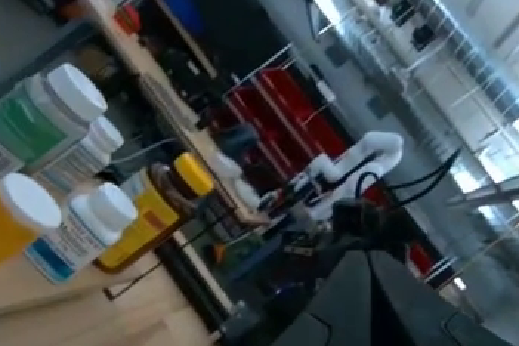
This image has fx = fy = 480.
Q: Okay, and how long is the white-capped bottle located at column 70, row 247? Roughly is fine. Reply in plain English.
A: In the real world, the longest dimension of the white-capped bottle located at column 70, row 247 is about 0.09 m.
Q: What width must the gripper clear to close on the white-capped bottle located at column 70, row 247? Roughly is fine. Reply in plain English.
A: The estimated width of the white-capped bottle located at column 70, row 247 is 0.04 m.
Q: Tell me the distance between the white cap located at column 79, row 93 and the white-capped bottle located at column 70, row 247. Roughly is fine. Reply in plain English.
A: Measured in 3D, the distance from the white cap located at column 79, row 93 to the white-capped bottle located at column 70, row 247 is 0.13 m.
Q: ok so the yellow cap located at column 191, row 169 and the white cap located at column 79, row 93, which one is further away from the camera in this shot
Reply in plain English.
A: Between the yellow cap located at column 191, row 169 and the white cap located at column 79, row 93, the more distant from the lens is the yellow cap.
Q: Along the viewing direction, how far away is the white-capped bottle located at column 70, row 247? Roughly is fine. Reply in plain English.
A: The z-distance from the camera to the white-capped bottle located at column 70, row 247 is 0.39 m.
